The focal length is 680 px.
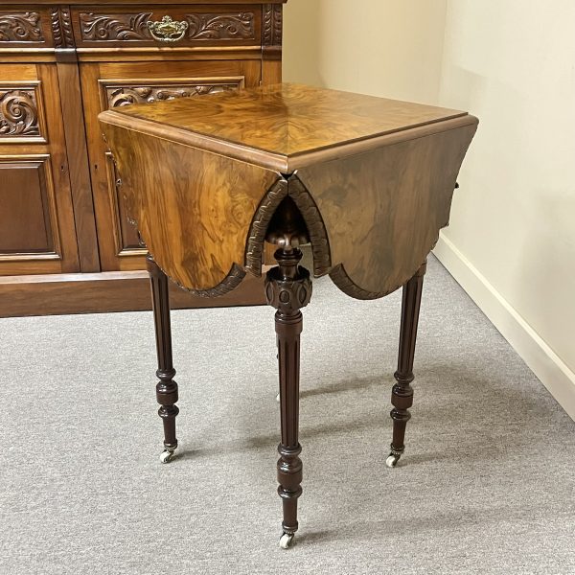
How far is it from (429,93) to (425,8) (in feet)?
1.12

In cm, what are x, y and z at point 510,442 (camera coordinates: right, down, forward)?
(59, 41, 181)

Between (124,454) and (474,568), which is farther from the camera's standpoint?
(124,454)

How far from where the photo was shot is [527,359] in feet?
7.14

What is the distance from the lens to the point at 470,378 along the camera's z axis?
2.10 meters

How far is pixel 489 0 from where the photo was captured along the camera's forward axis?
2.39m

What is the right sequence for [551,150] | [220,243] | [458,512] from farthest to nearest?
[551,150]
[458,512]
[220,243]

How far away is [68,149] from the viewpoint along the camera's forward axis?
2262mm

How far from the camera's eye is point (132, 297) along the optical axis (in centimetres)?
248

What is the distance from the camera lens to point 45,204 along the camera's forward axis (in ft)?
7.62

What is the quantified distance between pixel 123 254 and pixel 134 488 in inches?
39.8

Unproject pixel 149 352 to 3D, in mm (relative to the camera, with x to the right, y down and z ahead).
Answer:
(-455, 212, 2232)

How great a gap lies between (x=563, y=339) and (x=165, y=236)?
4.03ft

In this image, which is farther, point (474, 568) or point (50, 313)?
point (50, 313)

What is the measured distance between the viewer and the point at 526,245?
2195 mm

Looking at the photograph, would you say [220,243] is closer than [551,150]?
Yes

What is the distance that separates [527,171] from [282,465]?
1318mm

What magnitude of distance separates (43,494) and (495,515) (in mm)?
1064

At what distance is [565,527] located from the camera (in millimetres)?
1528

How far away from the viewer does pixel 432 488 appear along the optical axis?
165 centimetres

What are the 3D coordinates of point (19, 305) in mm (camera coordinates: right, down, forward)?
(-958, 63, 2432)

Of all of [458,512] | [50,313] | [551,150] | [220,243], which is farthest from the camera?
[50,313]

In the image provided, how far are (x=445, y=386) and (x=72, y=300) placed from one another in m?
1.34
